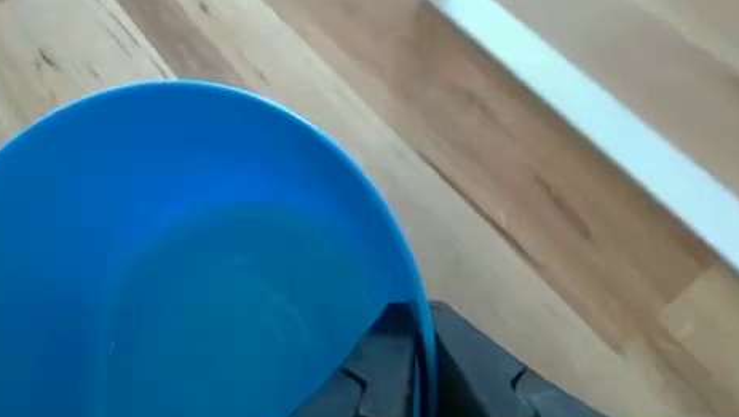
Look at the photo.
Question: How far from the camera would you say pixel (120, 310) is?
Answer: approximately 0.144 m

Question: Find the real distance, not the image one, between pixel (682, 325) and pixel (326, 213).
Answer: approximately 0.096 m

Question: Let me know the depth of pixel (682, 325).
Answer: approximately 0.130 m

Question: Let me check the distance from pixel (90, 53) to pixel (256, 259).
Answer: approximately 0.130 m

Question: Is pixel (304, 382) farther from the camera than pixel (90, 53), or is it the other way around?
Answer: pixel (90, 53)

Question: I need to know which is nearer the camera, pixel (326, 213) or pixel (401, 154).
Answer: pixel (326, 213)

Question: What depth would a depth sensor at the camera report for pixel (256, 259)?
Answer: approximately 0.141 m

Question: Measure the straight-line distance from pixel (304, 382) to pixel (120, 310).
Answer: approximately 0.056 m

